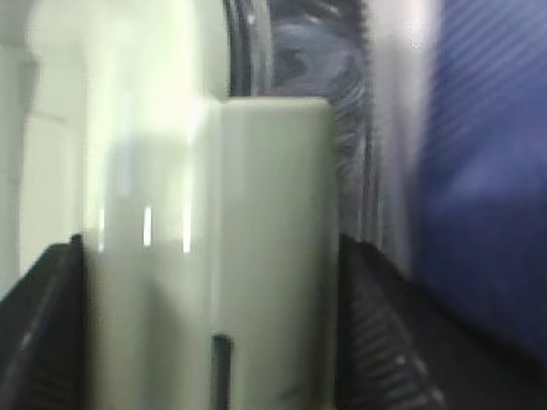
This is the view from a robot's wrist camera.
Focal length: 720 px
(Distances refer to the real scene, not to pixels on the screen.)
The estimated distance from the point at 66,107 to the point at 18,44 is 2.7 centimeters.
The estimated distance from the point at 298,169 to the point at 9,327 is 4.4 centimeters.
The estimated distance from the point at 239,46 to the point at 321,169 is 2.1 centimeters.
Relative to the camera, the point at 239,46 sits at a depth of 10.0 centimeters.
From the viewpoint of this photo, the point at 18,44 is 13.7 centimeters away.
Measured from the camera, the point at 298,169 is 10.2 centimeters away.
